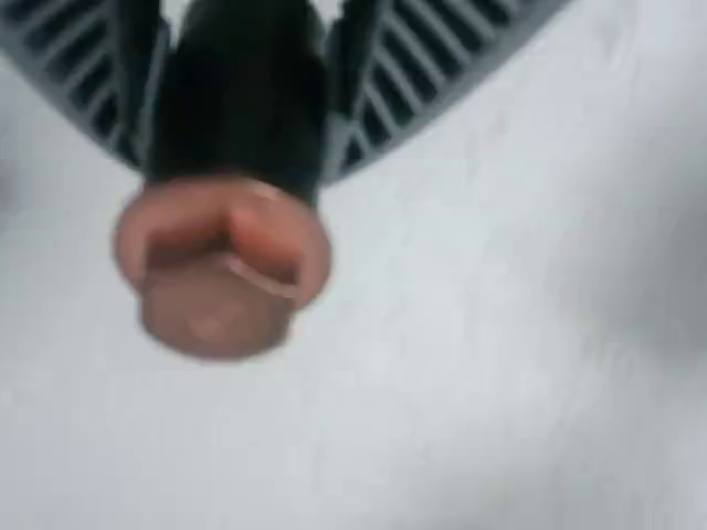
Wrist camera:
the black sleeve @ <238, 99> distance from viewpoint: 11 centimeters
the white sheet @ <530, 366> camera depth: 26 centimeters
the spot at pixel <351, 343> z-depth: 27 centimeters
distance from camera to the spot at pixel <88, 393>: 27 centimeters
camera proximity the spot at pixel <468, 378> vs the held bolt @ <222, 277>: the held bolt @ <222, 277>
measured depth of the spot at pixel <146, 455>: 26 centimeters
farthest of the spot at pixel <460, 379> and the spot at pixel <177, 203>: the spot at pixel <460, 379>
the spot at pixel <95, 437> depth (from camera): 26 centimeters
